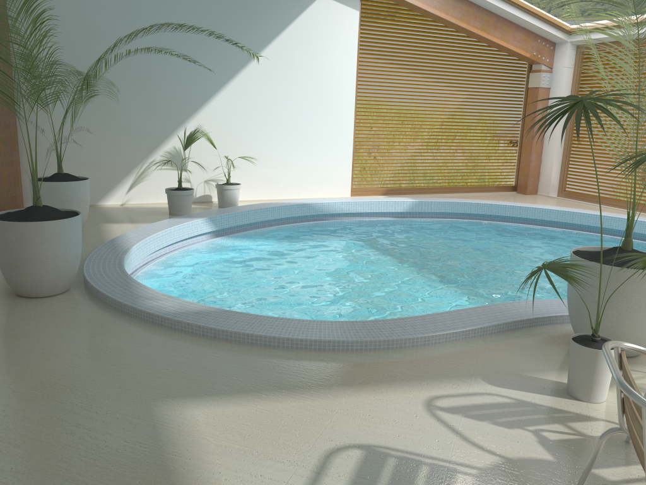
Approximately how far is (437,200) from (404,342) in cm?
658

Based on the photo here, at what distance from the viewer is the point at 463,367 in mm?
3524

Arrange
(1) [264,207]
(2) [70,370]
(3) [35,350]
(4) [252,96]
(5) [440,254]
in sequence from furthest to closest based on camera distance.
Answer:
(4) [252,96] > (1) [264,207] > (5) [440,254] > (3) [35,350] > (2) [70,370]

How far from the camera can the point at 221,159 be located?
30.5 feet

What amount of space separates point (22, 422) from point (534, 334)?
333 cm

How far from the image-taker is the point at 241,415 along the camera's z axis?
113 inches

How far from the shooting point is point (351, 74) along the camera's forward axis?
9.91 m

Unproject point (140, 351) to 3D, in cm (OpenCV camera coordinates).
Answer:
(-116, 70, 358)

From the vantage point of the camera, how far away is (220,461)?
2.49 meters

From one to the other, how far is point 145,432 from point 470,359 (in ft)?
6.76

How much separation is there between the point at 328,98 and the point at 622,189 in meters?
5.84

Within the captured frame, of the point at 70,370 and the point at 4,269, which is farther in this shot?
the point at 4,269

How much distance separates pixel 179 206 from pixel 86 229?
145 cm

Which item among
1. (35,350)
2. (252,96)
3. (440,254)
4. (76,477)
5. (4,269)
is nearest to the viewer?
(76,477)

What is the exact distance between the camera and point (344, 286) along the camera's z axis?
5.95 meters

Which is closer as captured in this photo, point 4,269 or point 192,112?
point 4,269

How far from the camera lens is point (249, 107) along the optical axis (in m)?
9.29

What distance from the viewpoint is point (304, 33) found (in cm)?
940

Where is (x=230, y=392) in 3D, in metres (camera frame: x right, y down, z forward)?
(-0.51, 0.83, 3.10)

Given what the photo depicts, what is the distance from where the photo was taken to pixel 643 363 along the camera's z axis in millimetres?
3678

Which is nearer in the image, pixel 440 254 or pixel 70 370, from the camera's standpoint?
pixel 70 370

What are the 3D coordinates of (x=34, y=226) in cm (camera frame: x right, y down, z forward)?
(-219, -12, 424)

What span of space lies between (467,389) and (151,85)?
7.17 metres
